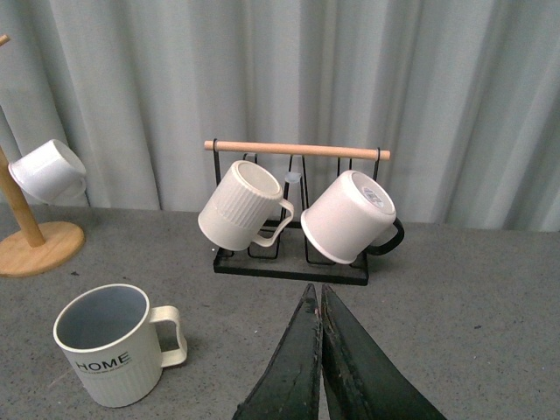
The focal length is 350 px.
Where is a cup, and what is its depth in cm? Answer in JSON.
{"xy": [113, 346], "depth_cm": 29.4}
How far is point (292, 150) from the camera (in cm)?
46.6
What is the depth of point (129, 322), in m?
0.365
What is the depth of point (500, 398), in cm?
35.5
